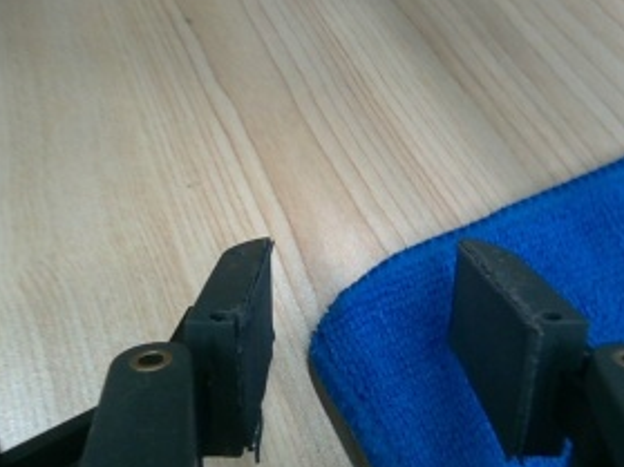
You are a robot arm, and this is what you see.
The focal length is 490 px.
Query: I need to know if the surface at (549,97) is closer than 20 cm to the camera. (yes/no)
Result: Yes
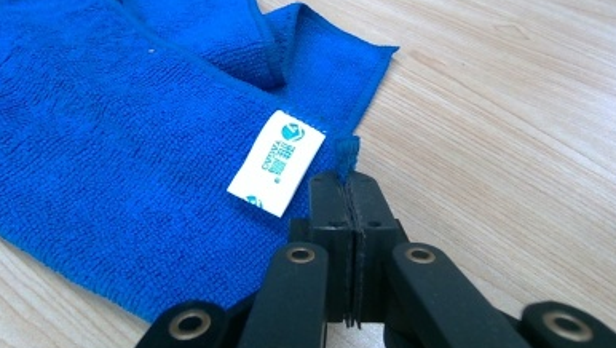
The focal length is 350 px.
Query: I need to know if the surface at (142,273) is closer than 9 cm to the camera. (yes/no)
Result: No
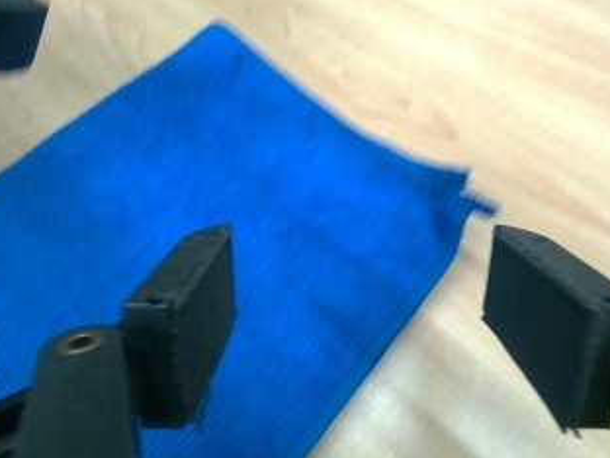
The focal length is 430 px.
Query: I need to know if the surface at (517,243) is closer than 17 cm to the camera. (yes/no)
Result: Yes
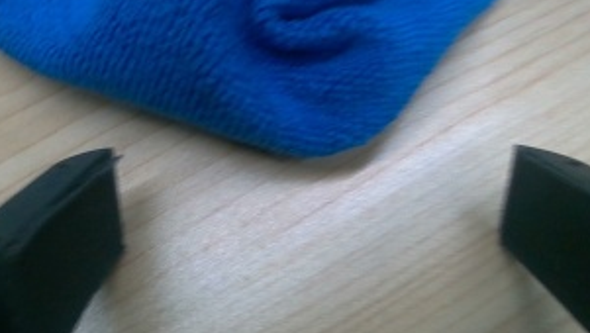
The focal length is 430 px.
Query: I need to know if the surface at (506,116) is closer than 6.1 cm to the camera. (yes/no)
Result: No
